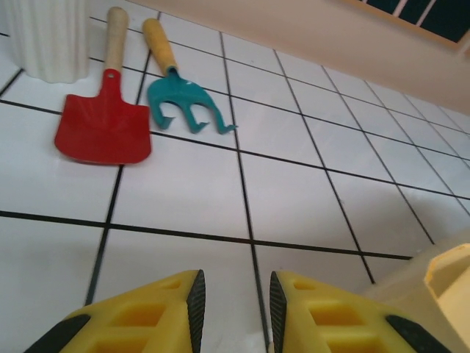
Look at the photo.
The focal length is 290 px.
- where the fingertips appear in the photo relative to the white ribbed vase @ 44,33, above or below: below
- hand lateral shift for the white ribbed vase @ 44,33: left: 15 centimetres
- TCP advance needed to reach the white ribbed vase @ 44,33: 18 centimetres
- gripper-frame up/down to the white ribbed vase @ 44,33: up: 7 centimetres
